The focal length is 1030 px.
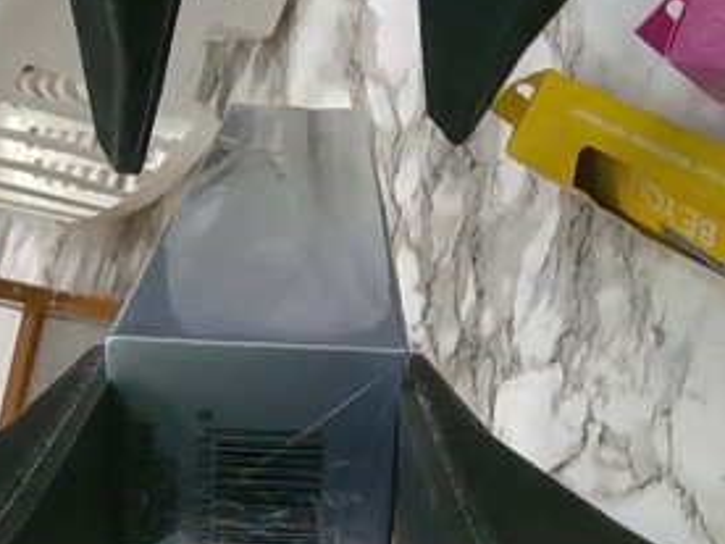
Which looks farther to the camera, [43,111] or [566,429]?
[43,111]

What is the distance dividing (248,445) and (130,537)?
0.02 meters

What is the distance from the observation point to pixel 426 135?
1.462ft

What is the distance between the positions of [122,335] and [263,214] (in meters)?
0.06

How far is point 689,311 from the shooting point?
0.35 m

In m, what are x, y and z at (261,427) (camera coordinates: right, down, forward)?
(-0.013, 0.019, 0.127)

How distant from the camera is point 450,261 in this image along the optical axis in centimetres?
42.0

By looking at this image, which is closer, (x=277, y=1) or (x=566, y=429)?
(x=566, y=429)

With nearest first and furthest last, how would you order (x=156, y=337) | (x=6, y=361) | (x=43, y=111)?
(x=156, y=337) → (x=43, y=111) → (x=6, y=361)

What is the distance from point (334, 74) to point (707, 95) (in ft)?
0.65

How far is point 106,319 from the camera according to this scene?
51.0cm

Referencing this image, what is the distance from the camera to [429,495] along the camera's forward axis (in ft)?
0.31

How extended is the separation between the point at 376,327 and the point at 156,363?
28 millimetres

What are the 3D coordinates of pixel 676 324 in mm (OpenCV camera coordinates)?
(104, 17, 348)

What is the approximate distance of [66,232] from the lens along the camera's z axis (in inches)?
25.05

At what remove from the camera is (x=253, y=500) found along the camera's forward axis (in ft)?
0.43

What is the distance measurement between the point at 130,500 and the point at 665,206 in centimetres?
24.8

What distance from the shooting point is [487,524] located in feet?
0.28

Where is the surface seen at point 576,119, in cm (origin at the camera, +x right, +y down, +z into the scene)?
(7.2, -5.1, 34.8)

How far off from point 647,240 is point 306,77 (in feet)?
0.70

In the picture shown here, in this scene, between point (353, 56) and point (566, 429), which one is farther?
point (353, 56)

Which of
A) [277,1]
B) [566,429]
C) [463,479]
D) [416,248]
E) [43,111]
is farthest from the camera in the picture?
[277,1]

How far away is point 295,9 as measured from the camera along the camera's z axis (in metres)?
0.53
